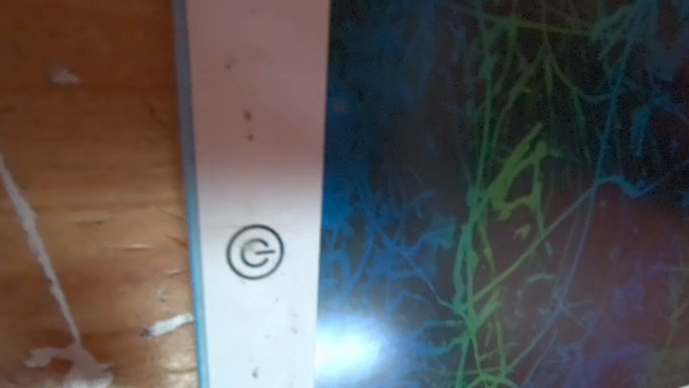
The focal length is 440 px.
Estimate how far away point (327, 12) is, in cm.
9.4
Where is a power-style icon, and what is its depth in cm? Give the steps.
Position in the image: (256, 254)
Edge pixels: (226, 252), (284, 252)
Size in the image = 284 - 226 = 58 px
Real size ≈ 1.3 cm
Distance = focal length · real size / size in the image = 440 · 1.3 / 58 = 9.9 cm
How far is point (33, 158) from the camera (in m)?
0.08
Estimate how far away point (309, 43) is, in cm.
9.5
